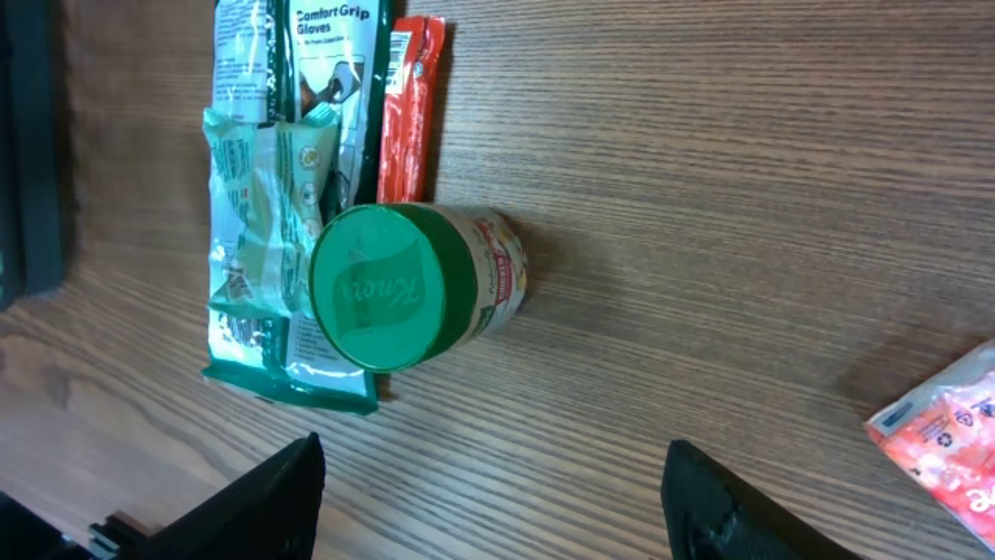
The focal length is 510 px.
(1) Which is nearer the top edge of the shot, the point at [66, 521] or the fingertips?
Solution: The fingertips
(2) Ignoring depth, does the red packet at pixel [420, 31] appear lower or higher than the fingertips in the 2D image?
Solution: Higher
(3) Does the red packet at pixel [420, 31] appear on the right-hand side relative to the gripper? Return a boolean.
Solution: False
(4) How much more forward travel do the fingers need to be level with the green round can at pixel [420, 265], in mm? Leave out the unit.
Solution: 97
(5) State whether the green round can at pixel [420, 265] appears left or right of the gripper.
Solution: left
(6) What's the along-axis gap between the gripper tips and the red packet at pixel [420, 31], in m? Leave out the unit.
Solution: 0.215
